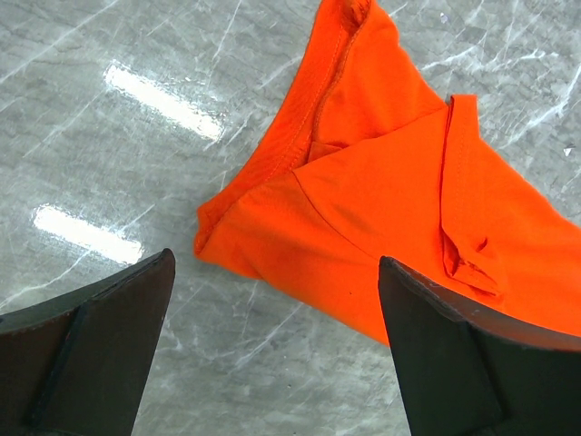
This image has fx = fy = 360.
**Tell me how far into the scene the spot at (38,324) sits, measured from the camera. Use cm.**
It's about 7.4cm away.

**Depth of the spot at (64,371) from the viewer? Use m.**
Around 0.079m.

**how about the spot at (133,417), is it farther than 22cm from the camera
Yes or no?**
no

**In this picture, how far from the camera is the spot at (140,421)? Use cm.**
About 25.3cm from the camera.

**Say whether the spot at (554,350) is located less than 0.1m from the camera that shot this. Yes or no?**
yes

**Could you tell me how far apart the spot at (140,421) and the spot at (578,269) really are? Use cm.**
41.2cm or so.

